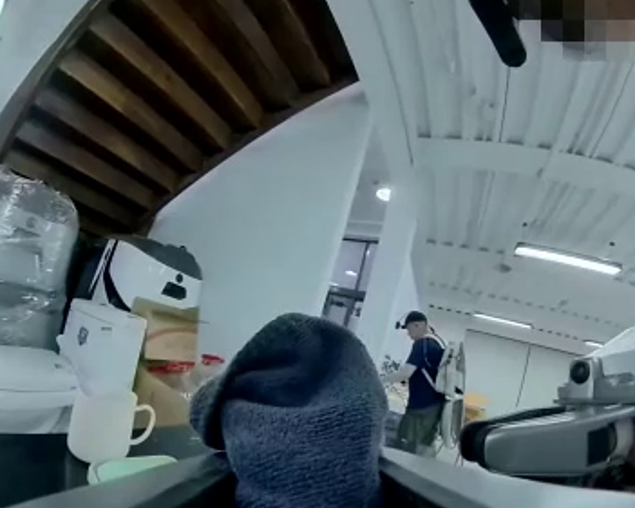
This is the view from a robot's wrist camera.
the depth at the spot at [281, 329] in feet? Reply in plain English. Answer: About 0.3 ft from the camera.
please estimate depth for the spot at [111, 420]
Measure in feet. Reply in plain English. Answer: The spot at [111, 420] sits about 0.8 ft away.
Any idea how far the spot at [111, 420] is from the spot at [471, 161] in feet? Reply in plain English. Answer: Estimated: 8.0 ft.
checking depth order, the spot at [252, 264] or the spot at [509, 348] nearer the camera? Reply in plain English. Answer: The spot at [252, 264] is closest.
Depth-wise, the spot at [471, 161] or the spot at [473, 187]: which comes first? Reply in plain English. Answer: The spot at [471, 161], I think.
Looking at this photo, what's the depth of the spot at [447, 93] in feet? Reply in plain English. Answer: The camera is 5.7 ft from the spot at [447, 93].
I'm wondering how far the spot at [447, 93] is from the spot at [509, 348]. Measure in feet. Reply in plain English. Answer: approx 15.5 ft
